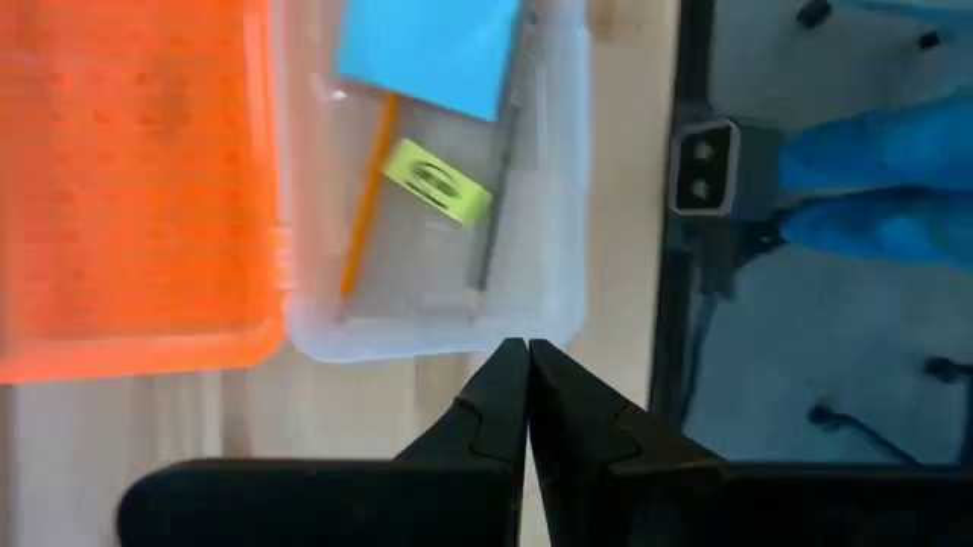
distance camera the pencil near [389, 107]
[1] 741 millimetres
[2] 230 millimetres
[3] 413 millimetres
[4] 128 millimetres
2
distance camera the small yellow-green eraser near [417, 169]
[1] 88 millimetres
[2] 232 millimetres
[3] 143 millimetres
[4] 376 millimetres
2
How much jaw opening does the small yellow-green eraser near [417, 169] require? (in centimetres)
2.0 centimetres
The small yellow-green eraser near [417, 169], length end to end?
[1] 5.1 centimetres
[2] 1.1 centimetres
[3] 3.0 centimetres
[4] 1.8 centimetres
1
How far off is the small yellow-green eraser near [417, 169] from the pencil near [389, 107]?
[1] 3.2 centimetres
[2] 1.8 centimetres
1
